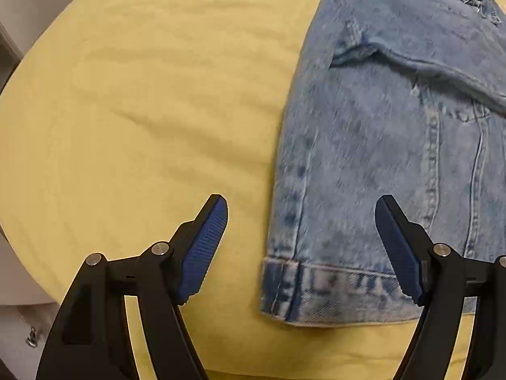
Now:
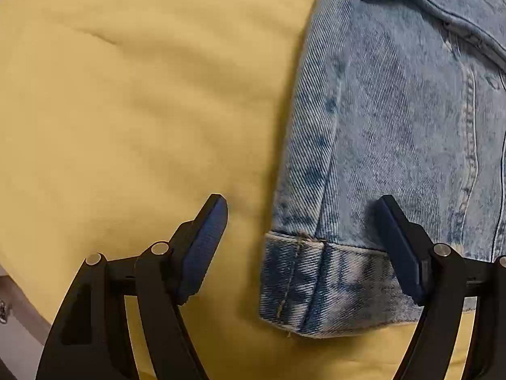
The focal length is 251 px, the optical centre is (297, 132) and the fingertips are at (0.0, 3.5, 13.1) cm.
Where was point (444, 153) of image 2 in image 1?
[404, 190]
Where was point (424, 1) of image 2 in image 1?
[390, 56]
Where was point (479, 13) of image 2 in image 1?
[448, 51]
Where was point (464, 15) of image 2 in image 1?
[431, 58]
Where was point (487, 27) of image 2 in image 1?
[455, 63]
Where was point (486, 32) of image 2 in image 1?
[454, 69]
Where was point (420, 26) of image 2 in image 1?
[387, 79]
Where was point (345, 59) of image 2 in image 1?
[313, 132]
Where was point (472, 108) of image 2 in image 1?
[436, 146]
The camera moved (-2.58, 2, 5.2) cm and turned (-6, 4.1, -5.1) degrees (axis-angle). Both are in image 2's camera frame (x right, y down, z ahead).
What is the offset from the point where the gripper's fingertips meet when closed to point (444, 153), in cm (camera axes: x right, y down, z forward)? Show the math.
Match in image 1: (404, 190)
Lens distortion: too large to triangulate
Estimated depth ≈ 14.1 cm
Right of the camera ≈ 9.4 cm
Down from the camera ≈ 1.4 cm
Offset = (right, down, depth) − fingertips = (9.4, 1.4, 14.1) − (0.0, 3.5, 13.1) = (9.4, -2.1, 1.0) cm
Between the fingers? no
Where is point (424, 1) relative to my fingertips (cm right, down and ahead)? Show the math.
Match in image 1: (390, 56)
Lens distortion: too large to triangulate
Estimated depth ≈ 17.1 cm
Right of the camera ≈ 10.7 cm
Down from the camera ≈ -11.0 cm
Offset = (right, down, depth) − fingertips = (10.7, -11.0, 17.1) − (0.0, 3.5, 13.1) = (10.7, -14.5, 4.0) cm
Between the fingers? no
